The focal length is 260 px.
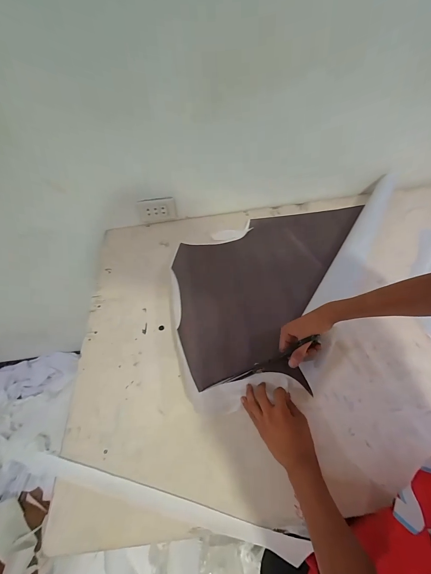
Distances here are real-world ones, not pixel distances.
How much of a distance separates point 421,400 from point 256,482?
13.57 inches

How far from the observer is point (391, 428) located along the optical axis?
44.8cm

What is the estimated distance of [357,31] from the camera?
77.7cm

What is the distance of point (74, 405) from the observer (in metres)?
0.510

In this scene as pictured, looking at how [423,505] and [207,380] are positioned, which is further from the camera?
[207,380]

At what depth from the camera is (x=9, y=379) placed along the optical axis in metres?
1.368

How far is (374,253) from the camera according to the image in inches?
28.07

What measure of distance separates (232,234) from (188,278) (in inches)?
8.84

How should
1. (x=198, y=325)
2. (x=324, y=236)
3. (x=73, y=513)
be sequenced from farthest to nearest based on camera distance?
(x=324, y=236), (x=198, y=325), (x=73, y=513)

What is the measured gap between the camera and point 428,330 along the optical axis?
0.562 metres

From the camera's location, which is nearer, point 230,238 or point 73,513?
point 73,513

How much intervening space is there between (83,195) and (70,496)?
784 mm

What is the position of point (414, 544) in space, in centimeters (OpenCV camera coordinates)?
(19.5, 25.4, 23.9)

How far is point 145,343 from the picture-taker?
590 mm

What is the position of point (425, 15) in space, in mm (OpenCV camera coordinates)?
(529, -678, 729)

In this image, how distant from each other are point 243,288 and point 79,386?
434 millimetres

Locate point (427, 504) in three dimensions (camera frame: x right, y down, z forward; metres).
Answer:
(0.229, 0.237, 0.267)

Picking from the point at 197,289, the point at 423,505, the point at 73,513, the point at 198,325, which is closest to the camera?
the point at 423,505

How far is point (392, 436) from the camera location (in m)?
0.438

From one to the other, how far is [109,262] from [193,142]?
1.339 feet

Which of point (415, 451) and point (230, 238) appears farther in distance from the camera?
point (230, 238)

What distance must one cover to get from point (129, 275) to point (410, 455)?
714 millimetres

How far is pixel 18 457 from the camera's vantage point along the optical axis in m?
1.116
